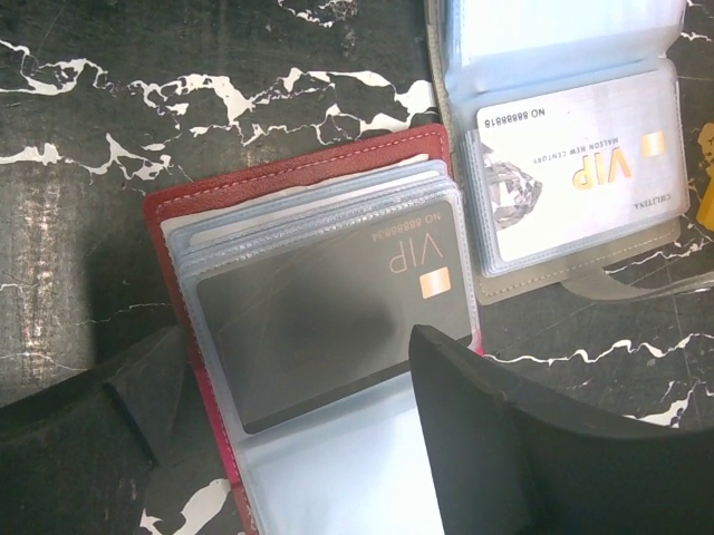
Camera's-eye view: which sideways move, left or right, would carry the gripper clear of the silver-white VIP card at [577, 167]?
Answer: left
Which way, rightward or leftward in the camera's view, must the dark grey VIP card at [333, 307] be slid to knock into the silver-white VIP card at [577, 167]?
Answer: rightward
